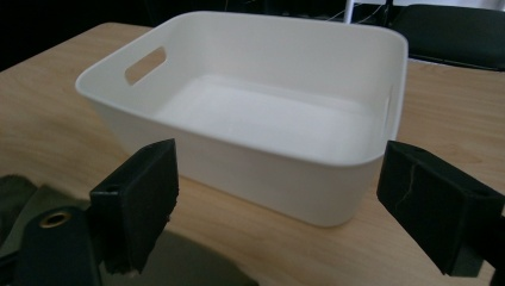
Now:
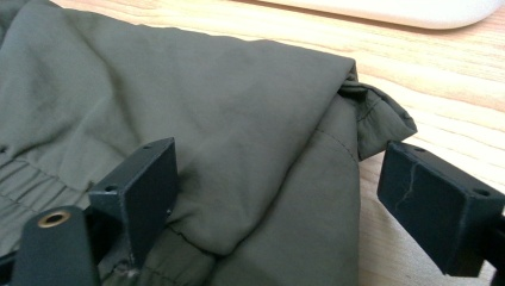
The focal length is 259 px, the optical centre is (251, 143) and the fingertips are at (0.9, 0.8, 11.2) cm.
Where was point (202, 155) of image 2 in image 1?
out of view
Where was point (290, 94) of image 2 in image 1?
out of view
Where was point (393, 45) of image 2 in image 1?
[291, 235]
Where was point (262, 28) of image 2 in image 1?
[204, 209]
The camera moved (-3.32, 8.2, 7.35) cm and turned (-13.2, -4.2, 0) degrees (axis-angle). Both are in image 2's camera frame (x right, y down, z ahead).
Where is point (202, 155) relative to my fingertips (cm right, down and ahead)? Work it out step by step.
Match in image 1: out of view, so can't triangulate
Depth ≈ 10.1 cm
Right of the camera = (x − centre x) × depth / focal length = (202 − 251) × 10.1 / 259 = -1.9 cm
Down from the camera = (y − centre y) × depth / focal length = (155 − 143) × 10.1 / 259 = 0.5 cm
Offset = (right, down, depth) − fingertips = (-1.9, 0.5, 10.1) − (0.9, 0.8, 11.2) = (-2.8, -0.3, -1.1) cm
Would the fingertips close on that exact spot? maybe
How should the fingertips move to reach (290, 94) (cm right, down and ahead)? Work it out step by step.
Match in image 1: out of view, so can't triangulate
Depth ≈ 10.5 cm
Right of the camera = (x − centre x) × depth / focal length = (290 − 251) × 10.5 / 259 = 1.6 cm
Down from the camera = (y − centre y) × depth / focal length = (94 − 143) × 10.5 / 259 = -2.0 cm
Offset = (right, down, depth) − fingertips = (1.6, -2.0, 10.5) − (0.9, 0.8, 11.2) = (0.7, -2.8, -0.7) cm
Would the fingertips close on that exact spot? no
